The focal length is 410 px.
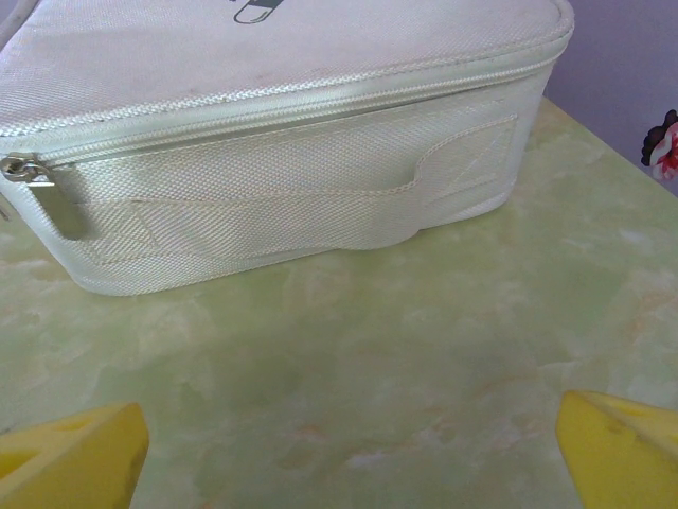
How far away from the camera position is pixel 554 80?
36.3cm

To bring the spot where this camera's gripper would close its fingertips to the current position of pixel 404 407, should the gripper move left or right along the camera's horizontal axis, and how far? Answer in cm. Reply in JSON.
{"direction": "right", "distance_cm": 2.2}

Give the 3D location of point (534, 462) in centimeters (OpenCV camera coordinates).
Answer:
(6.8, 7.3, 14.3)

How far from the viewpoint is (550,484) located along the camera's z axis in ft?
0.455

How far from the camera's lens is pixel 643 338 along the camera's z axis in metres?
0.173

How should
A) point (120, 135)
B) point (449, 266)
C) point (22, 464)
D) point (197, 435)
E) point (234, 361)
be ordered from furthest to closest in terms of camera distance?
point (449, 266) > point (234, 361) > point (197, 435) > point (120, 135) > point (22, 464)

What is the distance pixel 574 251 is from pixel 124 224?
0.208 meters

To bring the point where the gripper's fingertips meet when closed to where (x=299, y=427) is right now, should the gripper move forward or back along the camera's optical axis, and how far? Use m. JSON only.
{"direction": "forward", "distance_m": 0.063}

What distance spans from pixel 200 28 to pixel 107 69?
0.053 meters

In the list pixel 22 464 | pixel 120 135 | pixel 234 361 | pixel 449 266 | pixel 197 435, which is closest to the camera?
pixel 22 464

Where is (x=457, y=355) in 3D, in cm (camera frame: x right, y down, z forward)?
(4.8, 4.2, 17.2)

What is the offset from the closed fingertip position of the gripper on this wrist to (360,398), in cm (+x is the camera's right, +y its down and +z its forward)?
(0.6, 2.0, 6.9)

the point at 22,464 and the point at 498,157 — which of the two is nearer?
the point at 22,464

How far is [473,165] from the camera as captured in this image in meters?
0.188

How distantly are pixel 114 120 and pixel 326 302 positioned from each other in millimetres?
112

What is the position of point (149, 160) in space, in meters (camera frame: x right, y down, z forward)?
(-0.066, -0.033, 0.142)

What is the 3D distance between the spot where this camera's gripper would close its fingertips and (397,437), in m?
0.069

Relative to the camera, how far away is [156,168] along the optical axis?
14.4 cm

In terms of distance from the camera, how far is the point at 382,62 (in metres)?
0.144

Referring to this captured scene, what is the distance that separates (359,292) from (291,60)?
0.104 meters

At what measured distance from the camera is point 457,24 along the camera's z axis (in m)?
0.161

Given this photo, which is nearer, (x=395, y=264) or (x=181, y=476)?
(x=181, y=476)

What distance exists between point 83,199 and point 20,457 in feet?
0.334

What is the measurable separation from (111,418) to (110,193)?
0.307 feet

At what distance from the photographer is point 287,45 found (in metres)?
0.162

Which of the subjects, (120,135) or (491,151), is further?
(491,151)

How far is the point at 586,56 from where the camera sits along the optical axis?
0.326 metres
